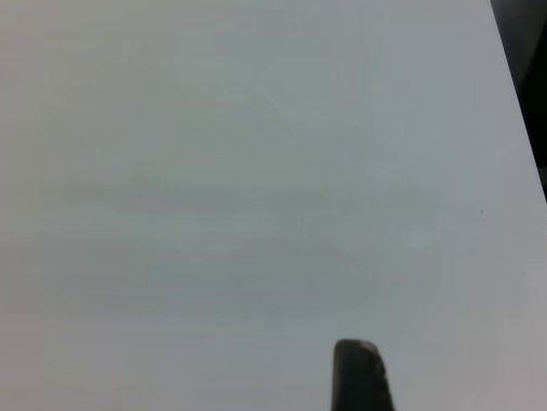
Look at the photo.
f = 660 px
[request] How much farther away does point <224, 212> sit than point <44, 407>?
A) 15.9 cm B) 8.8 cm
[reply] B
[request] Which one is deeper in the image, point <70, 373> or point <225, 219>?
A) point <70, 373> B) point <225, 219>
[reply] B
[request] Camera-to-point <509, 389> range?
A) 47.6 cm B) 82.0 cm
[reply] A
